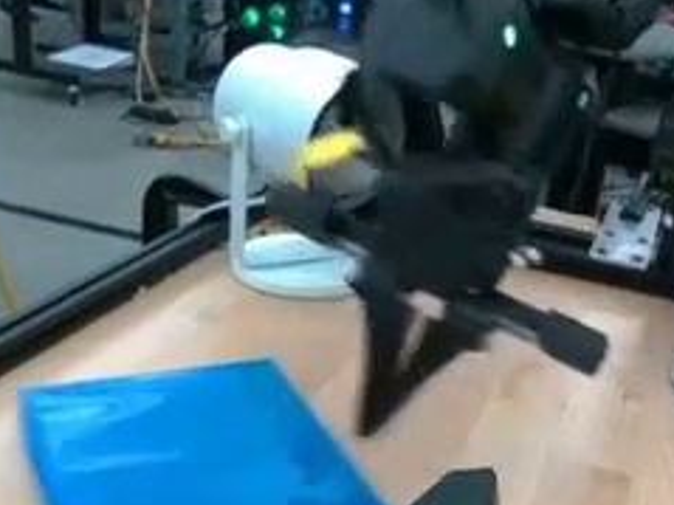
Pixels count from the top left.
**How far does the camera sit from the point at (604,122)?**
Around 1.100 m.

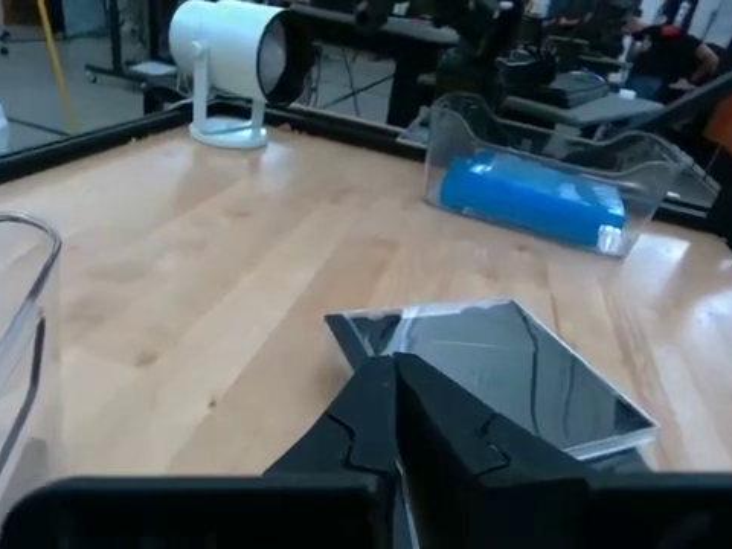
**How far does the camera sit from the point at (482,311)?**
Around 0.326 m.

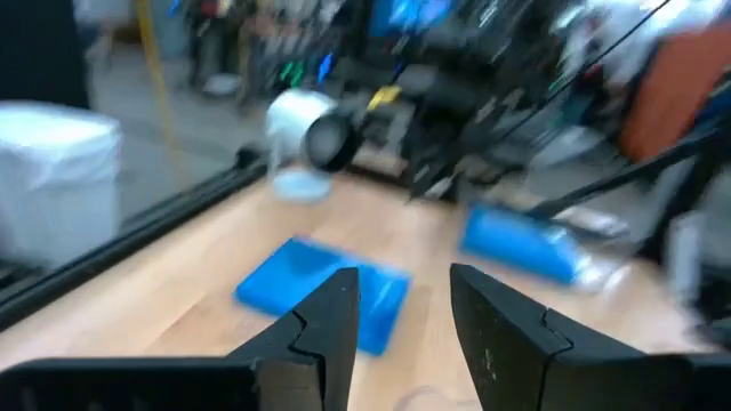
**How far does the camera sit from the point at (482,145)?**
Around 0.425 m.

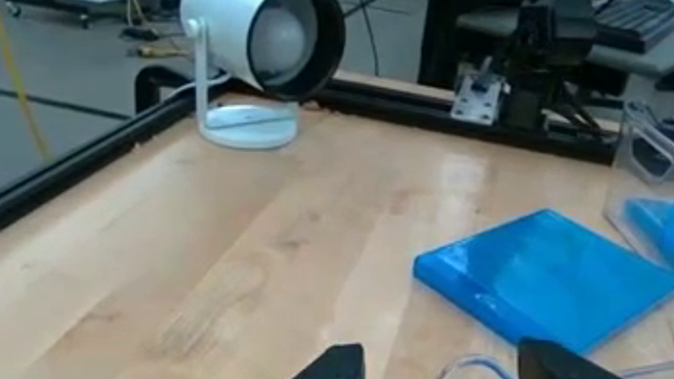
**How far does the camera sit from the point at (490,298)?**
Around 0.433 m.

